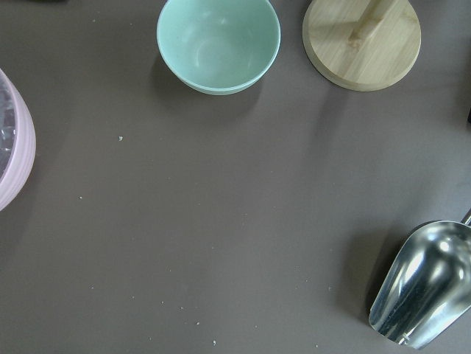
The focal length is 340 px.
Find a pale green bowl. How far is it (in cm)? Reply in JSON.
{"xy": [219, 44], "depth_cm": 41.7}
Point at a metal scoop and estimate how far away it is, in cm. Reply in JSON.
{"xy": [424, 294], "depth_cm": 36.9}
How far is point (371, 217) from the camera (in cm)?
40.1
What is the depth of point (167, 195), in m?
0.396
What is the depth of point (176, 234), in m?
0.390
